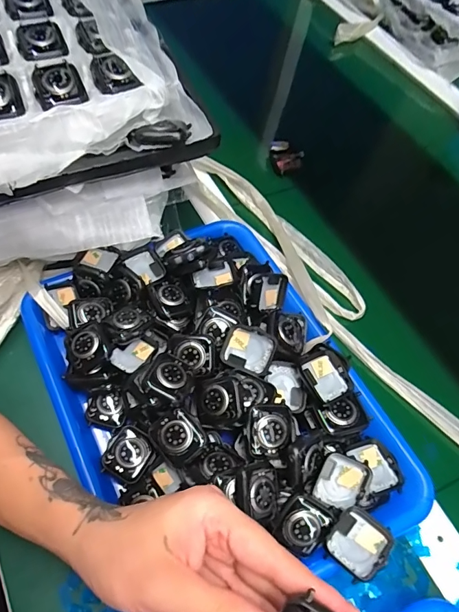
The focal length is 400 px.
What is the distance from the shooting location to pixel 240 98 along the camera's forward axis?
1070 mm

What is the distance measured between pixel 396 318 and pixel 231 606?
0.955 metres

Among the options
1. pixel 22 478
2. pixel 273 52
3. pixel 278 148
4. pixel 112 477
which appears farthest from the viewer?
pixel 273 52

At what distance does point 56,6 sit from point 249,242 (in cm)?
28.1

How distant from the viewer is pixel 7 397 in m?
0.348

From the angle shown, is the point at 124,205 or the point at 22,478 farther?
the point at 124,205

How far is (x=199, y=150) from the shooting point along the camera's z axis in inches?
14.74

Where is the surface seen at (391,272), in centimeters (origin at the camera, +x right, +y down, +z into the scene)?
(35.8, -6.0, 100.6)

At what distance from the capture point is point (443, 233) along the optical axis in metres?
0.934

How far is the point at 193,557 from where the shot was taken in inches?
7.47

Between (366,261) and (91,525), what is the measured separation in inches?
36.36

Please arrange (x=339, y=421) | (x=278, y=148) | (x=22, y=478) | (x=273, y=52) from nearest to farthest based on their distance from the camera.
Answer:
(x=22, y=478) < (x=339, y=421) < (x=278, y=148) < (x=273, y=52)

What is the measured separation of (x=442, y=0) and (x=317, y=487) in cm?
77.0

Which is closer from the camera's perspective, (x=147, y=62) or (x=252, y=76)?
(x=147, y=62)

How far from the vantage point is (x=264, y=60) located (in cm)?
100.4

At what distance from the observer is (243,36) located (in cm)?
95.4

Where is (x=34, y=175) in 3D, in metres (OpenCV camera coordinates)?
(-0.152, -0.097, 0.307)

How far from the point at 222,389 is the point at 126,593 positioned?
16.5 centimetres

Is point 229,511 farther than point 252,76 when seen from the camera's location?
No

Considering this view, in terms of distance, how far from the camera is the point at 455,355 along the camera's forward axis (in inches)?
39.45

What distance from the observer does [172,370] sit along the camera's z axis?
32.0 centimetres

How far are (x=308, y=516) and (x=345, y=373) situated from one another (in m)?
0.123

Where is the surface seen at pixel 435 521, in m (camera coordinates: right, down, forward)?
(0.165, 0.180, 0.333)
